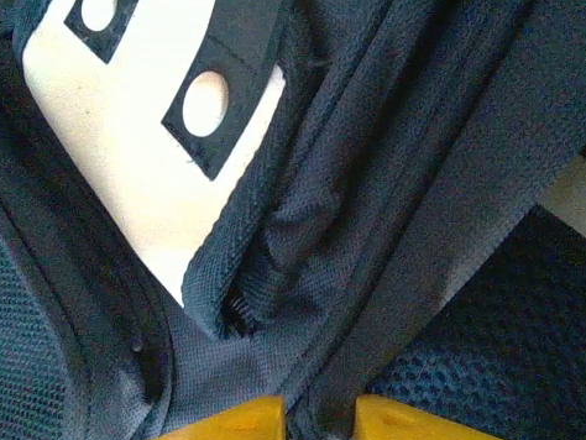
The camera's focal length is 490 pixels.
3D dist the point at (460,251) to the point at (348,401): 3 centimetres
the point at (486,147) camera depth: 8 centimetres
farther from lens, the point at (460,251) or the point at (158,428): The point at (158,428)
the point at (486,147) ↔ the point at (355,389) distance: 5 centimetres
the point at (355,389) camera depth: 9 centimetres
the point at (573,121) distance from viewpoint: 7 centimetres
